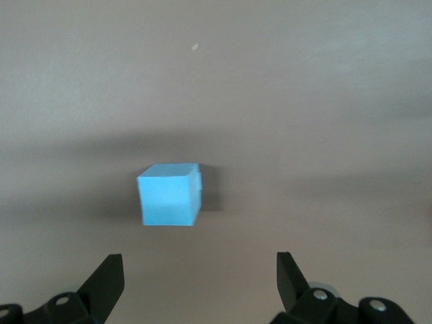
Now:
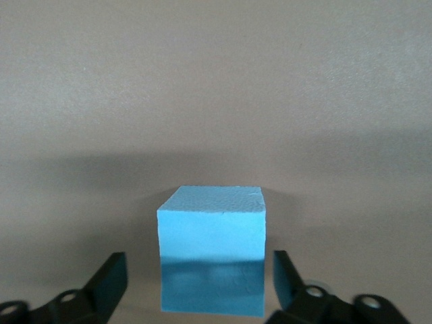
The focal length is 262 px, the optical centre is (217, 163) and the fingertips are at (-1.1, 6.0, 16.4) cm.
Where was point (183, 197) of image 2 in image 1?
[154, 170]
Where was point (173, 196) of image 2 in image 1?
[147, 170]
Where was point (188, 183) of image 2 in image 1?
[155, 162]
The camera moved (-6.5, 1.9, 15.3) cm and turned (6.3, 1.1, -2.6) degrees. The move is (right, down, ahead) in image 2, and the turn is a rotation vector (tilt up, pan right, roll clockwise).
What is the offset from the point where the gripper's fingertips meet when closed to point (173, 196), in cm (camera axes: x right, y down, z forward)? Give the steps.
Match in image 1: (147, 170)
Lens distortion: small
With the camera's turn undone = (147, 170) rotated by (-6.3, -1.1, 2.6) degrees = (140, 196)
Disparity in x = 140 - 173 = -33 px
Pixels from centre = 140 - 217 = -77 px
Depth = (focal length * move right - pixels from centre * move ahead) / disparity = (262 * (-6.5) - (-77) * 15.3) / (-33) = (-1703 - (-1178.1)) / (-33) = -524.9 / (-33) = 15.9 cm
Right of the camera = (x - centre x) * depth / focal length = (173 - 217) * 15.9 / 262 = -2.7 cm
Down from the camera = (y - centre y) * depth / focal length = (196 - 163) * 15.9 / 262 = 2.0 cm
From the fingertips = (right, down, depth) - fingertips = (-2.7, 2.0, 15.9) - (-1.1, 6.0, 16.4) = (-1.6, -4.0, -0.5) cm
If I closed now, would that point be between the fingertips? no
